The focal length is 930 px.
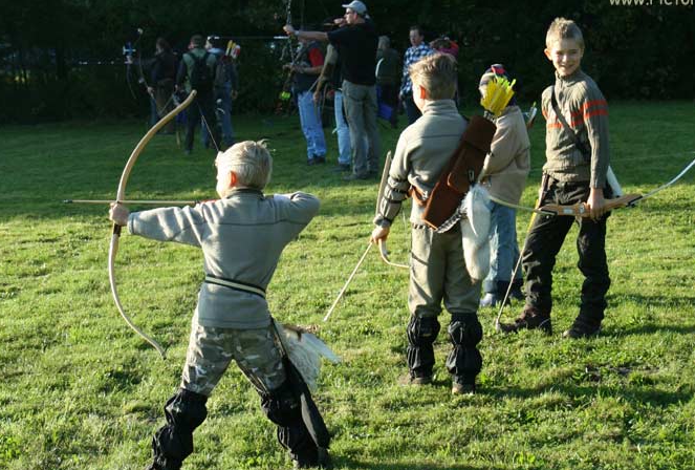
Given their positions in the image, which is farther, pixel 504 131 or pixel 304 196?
pixel 504 131

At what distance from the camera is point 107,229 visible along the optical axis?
9653mm

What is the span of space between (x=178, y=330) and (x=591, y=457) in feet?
9.99

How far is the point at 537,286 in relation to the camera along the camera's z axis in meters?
5.63

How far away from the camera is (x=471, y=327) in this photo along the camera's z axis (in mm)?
4658

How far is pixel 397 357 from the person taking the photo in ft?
17.6

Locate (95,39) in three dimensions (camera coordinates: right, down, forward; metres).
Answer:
(-6.38, -4.96, 23.86)

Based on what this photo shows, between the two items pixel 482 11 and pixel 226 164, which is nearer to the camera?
pixel 226 164

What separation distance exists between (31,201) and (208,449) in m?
8.13

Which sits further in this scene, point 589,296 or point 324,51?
point 324,51

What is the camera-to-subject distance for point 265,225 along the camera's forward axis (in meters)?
3.79

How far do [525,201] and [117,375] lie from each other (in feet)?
18.8

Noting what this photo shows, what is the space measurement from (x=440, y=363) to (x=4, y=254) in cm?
495

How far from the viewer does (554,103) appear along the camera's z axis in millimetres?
5309

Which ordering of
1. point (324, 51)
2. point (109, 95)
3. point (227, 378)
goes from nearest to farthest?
point (227, 378) < point (324, 51) < point (109, 95)

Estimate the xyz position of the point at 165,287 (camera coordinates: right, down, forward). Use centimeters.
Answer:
(-140, 41, 720)

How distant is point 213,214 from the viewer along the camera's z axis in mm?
3782

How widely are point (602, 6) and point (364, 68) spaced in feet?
49.2

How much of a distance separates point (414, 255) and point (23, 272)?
435cm

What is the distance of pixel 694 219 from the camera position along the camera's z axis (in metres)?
8.71

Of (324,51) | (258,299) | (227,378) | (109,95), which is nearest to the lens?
(258,299)

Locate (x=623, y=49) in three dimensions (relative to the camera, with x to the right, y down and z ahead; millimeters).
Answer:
(7326, -4917, 24578)

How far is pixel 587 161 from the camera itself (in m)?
5.25
